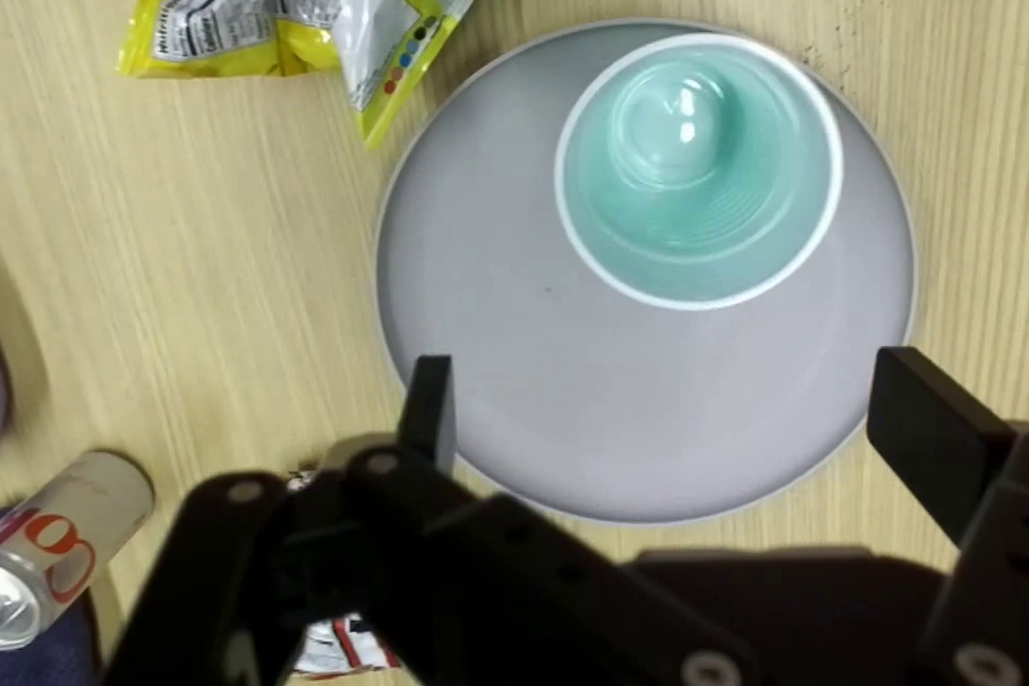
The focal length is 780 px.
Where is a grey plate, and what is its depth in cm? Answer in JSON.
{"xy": [510, 294], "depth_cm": 40.3}
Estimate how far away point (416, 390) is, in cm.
14.1
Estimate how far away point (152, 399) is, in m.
0.451
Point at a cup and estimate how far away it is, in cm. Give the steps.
Position in the image: (696, 170)
Edge pixels: (555, 171), (842, 171)
Size in pixels = 842 − 555 = 287 px
Real size ≈ 12.6 cm
Distance = focal length × real size ÷ size in pixels = 780 × 12.6 ÷ 287 = 34.2 cm
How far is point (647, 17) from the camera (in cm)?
35.3
